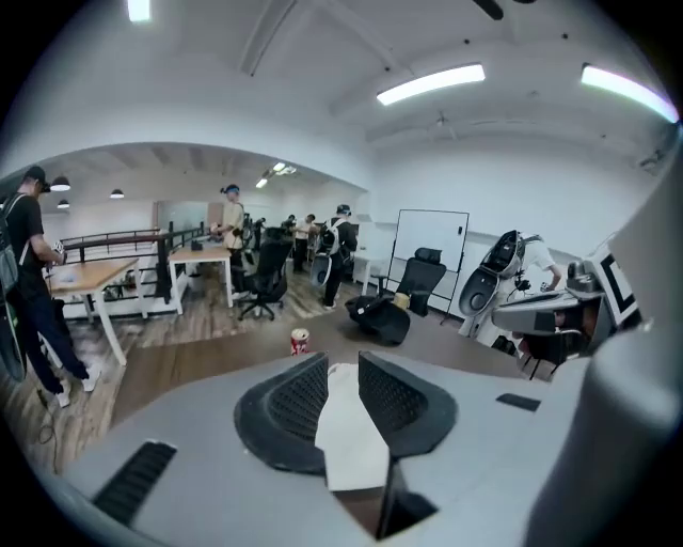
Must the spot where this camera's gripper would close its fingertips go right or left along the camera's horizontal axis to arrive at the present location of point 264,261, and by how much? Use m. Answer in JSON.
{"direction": "left", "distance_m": 0.857}

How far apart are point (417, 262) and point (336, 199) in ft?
10.620

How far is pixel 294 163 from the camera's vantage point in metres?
2.129

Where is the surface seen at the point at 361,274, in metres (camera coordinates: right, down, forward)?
(0.443, 0.018, 3.753)

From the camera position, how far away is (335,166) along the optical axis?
255.0cm

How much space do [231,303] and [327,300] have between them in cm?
140.5

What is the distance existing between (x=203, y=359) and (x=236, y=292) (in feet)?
7.275

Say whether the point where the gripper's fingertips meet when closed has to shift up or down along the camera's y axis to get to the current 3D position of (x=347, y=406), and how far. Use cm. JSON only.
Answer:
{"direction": "down", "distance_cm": 25.6}

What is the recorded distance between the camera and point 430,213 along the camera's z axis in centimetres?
234.9

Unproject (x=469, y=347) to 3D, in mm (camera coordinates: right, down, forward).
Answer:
(538, 317, 543)

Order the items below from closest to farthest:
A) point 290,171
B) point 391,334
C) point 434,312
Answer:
point 391,334 < point 434,312 < point 290,171

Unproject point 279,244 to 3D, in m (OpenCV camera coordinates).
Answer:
(-0.696, -0.321, 1.685)

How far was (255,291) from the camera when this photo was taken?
173.7 centimetres

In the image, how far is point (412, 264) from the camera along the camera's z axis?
1.864 metres

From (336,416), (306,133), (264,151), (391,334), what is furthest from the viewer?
(306,133)

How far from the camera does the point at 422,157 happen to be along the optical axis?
7.845ft

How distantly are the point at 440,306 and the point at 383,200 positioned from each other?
92.59 inches

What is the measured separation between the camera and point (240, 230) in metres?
2.099

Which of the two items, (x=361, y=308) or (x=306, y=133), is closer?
(x=361, y=308)

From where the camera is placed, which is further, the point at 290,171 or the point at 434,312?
the point at 290,171

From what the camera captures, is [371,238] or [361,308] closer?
[361,308]

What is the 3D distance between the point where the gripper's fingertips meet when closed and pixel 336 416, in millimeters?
313

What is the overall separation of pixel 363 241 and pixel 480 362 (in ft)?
11.039

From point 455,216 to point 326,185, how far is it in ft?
12.275

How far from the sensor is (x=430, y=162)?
230.5cm

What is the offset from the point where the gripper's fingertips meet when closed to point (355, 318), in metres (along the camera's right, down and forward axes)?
(0.045, 0.125, 0.501)

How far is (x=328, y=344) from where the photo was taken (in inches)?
20.99
